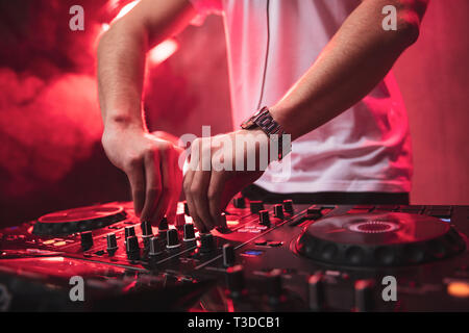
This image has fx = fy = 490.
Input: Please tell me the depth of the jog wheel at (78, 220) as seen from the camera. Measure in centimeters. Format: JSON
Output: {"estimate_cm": 85.5}
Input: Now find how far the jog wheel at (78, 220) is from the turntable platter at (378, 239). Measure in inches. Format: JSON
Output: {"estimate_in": 20.7}
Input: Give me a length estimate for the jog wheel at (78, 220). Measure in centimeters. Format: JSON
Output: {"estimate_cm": 16.6}
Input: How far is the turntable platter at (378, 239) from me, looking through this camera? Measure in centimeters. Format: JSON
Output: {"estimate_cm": 57.3}
